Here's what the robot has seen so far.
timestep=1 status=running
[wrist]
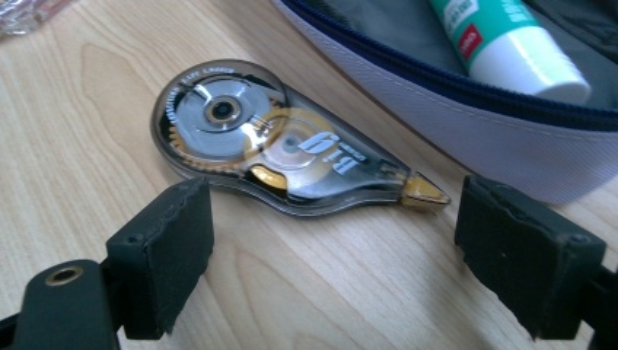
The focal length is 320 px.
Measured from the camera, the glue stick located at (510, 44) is 10.0 cm away.
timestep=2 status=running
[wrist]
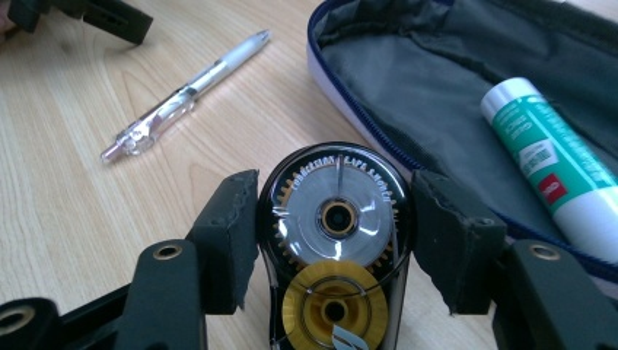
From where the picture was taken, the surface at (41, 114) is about 19.5 cm away.
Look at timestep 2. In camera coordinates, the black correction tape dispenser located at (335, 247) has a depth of 8.5 cm.
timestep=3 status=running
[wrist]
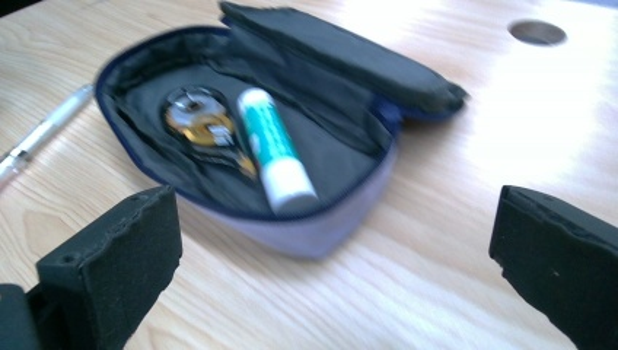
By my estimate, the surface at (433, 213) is 18.8 cm from the camera.
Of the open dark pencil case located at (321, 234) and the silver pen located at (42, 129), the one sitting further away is the silver pen.
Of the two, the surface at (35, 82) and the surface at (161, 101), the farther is the surface at (35, 82).
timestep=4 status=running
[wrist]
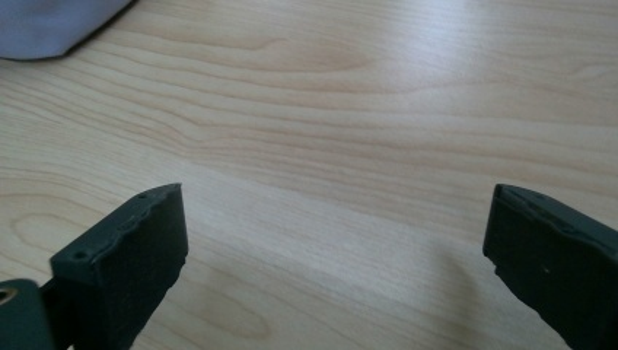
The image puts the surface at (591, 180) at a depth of 12.2 cm.
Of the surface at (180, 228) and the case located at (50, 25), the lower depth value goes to the surface at (180, 228).
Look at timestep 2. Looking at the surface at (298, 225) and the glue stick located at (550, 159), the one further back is the glue stick located at (550, 159).
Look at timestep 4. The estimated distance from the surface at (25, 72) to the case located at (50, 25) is 2.8 cm.
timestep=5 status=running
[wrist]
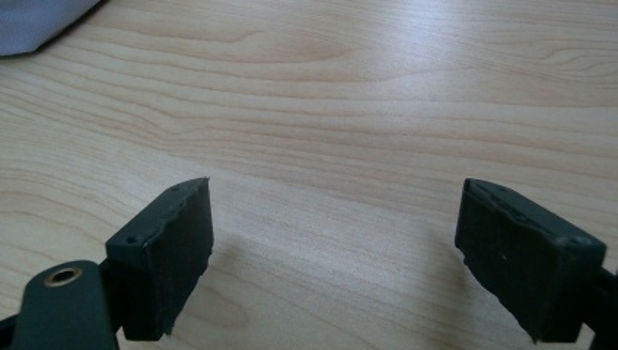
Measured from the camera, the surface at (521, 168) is 12.1 cm away.
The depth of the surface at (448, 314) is 9.5 cm.
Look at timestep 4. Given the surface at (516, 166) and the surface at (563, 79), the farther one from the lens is the surface at (563, 79).
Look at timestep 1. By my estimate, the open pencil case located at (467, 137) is 9.6 cm from the camera.
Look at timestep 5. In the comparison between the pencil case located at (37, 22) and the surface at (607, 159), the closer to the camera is the surface at (607, 159).
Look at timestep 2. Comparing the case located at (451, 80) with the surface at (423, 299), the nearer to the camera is the surface at (423, 299).
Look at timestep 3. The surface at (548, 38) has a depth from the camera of 29.7 cm.
